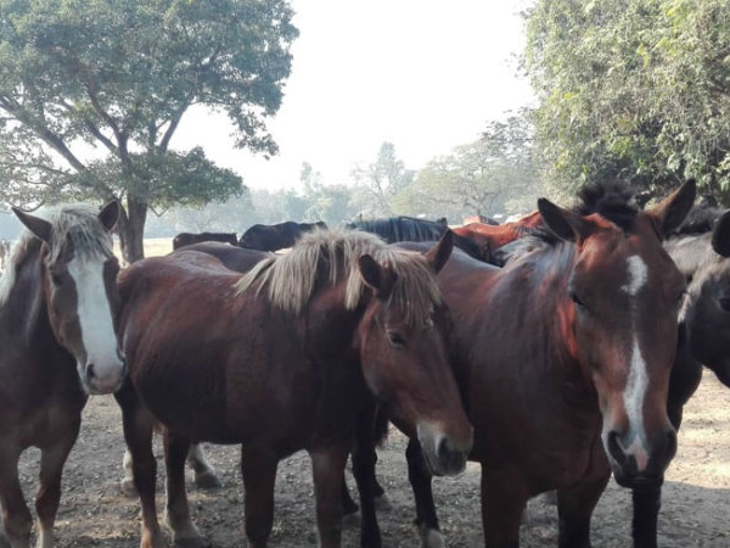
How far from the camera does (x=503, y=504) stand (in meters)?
2.65

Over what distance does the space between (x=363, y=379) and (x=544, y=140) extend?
563 inches

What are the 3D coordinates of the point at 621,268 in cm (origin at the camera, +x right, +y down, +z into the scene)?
(84, -2, 212)

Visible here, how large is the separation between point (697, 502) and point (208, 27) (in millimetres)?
17825

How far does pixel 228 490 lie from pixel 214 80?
16.7 meters

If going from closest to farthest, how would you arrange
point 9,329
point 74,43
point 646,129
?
point 9,329 < point 646,129 < point 74,43

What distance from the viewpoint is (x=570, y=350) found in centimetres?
240

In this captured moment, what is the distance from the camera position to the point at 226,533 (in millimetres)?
4129

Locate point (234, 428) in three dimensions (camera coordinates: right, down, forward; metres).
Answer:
(-0.61, 0.72, 3.02)

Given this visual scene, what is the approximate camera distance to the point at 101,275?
2982 millimetres

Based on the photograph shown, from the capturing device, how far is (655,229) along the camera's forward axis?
7.81 ft

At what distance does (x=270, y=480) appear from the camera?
2959 millimetres

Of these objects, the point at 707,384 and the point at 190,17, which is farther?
the point at 190,17

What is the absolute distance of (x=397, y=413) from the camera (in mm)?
2690

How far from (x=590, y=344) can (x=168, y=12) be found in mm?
18285

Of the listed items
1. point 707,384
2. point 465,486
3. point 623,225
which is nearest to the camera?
point 623,225

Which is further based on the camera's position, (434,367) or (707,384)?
(707,384)

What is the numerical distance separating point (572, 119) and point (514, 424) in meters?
12.3

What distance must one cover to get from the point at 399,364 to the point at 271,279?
0.90 meters

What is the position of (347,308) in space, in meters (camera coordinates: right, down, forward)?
(-0.08, 0.15, 2.79)

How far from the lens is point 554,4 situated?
49.0 ft

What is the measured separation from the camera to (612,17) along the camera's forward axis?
1340 centimetres

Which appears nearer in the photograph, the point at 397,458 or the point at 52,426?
the point at 52,426
